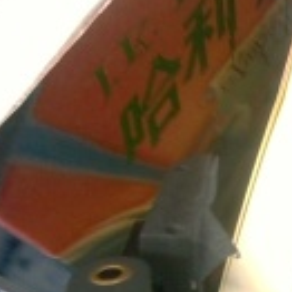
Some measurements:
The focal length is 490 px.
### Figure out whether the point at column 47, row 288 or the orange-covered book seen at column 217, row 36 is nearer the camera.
The orange-covered book seen at column 217, row 36.

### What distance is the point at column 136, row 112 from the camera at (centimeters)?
11 centimeters.

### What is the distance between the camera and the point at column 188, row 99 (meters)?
0.13 meters.

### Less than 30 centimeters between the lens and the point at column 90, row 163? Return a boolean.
True

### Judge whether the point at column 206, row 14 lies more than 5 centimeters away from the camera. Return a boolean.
True

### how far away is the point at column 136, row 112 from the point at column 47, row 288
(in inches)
7 inches.

